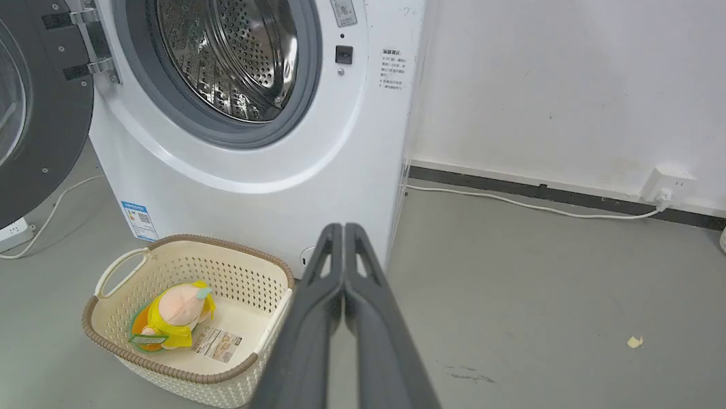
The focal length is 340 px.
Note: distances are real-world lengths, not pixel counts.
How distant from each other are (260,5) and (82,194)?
79.3cm

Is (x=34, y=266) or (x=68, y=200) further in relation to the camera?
(x=68, y=200)

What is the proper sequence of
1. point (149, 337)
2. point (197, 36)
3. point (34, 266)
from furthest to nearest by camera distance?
point (34, 266), point (197, 36), point (149, 337)

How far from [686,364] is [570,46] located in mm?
717

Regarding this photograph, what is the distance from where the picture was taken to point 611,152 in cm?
95.4

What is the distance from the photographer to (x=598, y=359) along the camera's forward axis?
65.1 cm

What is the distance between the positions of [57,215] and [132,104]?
593mm

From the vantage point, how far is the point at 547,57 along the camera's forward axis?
0.859 m

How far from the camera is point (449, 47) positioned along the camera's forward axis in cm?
89.6

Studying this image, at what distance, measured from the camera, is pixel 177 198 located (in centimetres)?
65.3

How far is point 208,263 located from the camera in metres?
0.635

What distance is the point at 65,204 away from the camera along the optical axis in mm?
919

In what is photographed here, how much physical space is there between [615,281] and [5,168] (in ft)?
3.968

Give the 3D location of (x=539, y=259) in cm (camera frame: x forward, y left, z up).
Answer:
(86.8, -43.9, -13.6)

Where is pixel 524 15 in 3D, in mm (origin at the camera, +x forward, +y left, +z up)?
(819, -378, 444)

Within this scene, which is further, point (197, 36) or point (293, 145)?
point (197, 36)

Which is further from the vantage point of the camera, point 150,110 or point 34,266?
point 34,266

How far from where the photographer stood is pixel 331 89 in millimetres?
477

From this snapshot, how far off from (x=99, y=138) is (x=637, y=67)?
1196 mm

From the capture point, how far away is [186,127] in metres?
0.575

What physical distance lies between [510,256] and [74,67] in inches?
38.02

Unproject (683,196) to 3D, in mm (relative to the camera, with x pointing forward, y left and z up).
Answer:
(944, -863, 21)

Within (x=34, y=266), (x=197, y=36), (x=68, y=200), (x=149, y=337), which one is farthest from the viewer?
(x=68, y=200)
